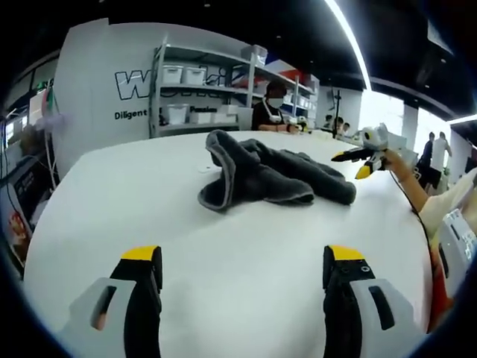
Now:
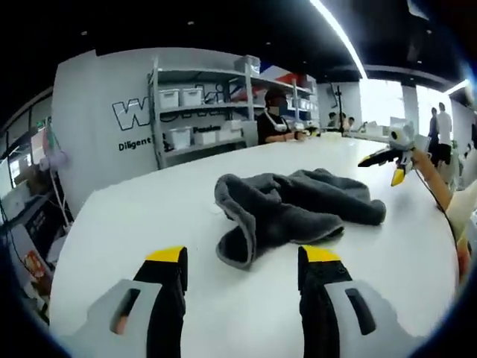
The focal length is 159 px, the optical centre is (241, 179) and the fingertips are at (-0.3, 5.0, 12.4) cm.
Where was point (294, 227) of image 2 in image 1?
[268, 184]
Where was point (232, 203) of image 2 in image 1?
[219, 147]
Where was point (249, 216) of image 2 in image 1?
[231, 160]
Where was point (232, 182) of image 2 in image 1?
[221, 134]
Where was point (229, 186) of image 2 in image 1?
[218, 137]
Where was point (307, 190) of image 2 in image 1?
[284, 159]
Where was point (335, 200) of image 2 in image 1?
[309, 173]
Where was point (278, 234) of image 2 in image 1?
[254, 189]
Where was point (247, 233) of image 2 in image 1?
[227, 174]
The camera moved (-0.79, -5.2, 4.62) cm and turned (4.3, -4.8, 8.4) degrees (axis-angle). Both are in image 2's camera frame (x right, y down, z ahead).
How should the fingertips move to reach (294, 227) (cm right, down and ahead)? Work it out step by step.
In image 1: (268, 184)
Lens distortion: too large to triangulate
Estimated depth ≈ 23.2 cm
Right of the camera ≈ 8.3 cm
Down from the camera ≈ 7.6 cm
From the fingertips = (right, down, depth) − fingertips = (8.3, 7.6, 23.2) − (-0.3, 5.0, 12.4) = (8.6, 2.6, 10.8) cm
Would closing now pinch that exact spot? no
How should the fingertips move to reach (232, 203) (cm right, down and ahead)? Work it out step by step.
In image 1: (219, 147)
Lens distortion: small
Without the rotation = (219, 147) rotated by (-4.3, 4.8, -8.4) degrees = (229, 162)
Shift in y = 162 − 203 = -41 px
Pixels from centre = 162 − 179 = -17 px
Depth = (focal length × move down − pixels from centre × move ahead) / shift = (159 × (-5.2) − (-17) × 4.62) / (-41) = (-826.8 − (-78.54)) / (-41) = -748.26 / (-41) = 18.3 cm
Right of the camera ≈ -1.0 cm
Down from the camera ≈ 2.9 cm
From the fingertips = (right, down, depth) − fingertips = (-1.0, 2.9, 18.3) − (-0.3, 5.0, 12.4) = (-0.7, -2.1, 5.9) cm
Would closing now pinch that exact spot? no
